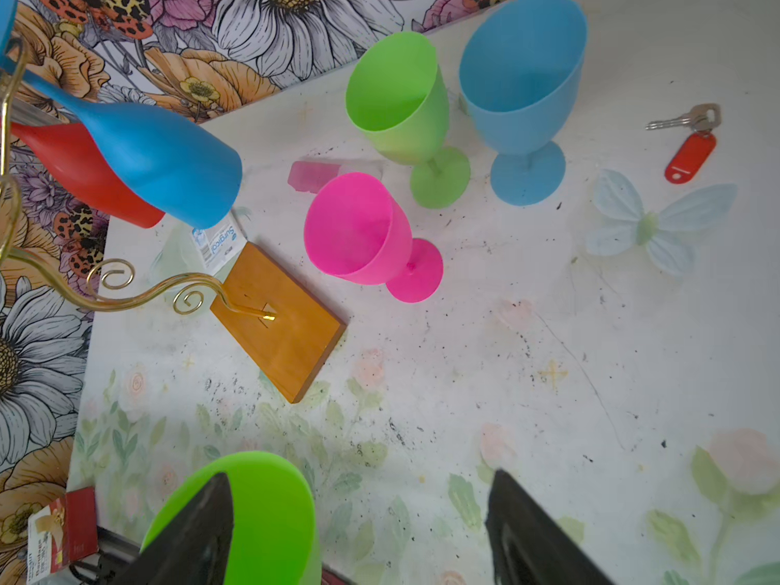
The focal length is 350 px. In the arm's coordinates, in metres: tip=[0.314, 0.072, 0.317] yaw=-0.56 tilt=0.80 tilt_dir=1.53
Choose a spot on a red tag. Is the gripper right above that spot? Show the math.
Red tag: pixel (698, 146)
Going straight down, the gripper lands at: (496, 400)
Gap right in the image ≈ 0.191 m
Gap up in the image ≈ 0.219 m
Image right, in the arm's axes = (cos(yaw), sin(yaw)) = (cos(-0.56), sin(-0.56)) = (0.847, -0.531)
Image up, in the arm's axes = (-sin(yaw), cos(yaw)) = (0.531, 0.847)
Move = gap right * image right + gap up * image up = 0.191 * (0.847, -0.531) + 0.219 * (0.531, 0.847) = (0.278, 0.084) m
New position = tip + move = (0.314, 0.072) + (0.278, 0.084) = (0.592, 0.156) m
Length of the move = sqrt(0.278^2 + 0.084^2) = 0.290 m
Lined up (within 0.02 m)? 0.290 >= 0.02, so no
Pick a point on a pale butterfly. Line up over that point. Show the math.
Pale butterfly: pixel (698, 211)
Going straight down, the gripper lands at: (496, 400)
Gap right in the image ≈ 0.183 m
Gap up in the image ≈ 0.161 m
Image right, in the arm's axes = (cos(yaw), sin(yaw)) = (cos(-0.56), sin(-0.56)) = (0.847, -0.531)
Image up, in the arm's axes = (-sin(yaw), cos(yaw)) = (0.531, 0.847)
Move = gap right * image right + gap up * image up = 0.183 * (0.847, -0.531) + 0.161 * (0.531, 0.847) = (0.240, 0.039) m
New position = tip + move = (0.314, 0.072) + (0.240, 0.039) = (0.554, 0.111) m
Length of the move = sqrt(0.240^2 + 0.039^2) = 0.243 m
Lined up before moving (within 0.02 m)? 0.243 >= 0.02, so no
